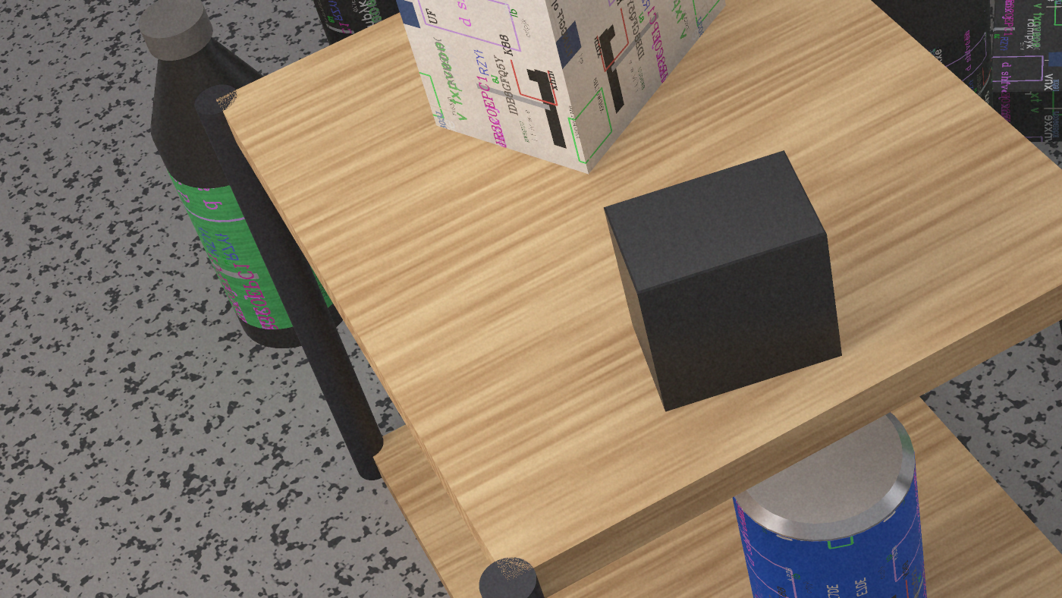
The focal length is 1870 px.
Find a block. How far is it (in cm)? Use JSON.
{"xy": [726, 279], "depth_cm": 53.1}
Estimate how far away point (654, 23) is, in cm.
64.7
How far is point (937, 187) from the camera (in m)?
0.605
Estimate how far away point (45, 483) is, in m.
0.915
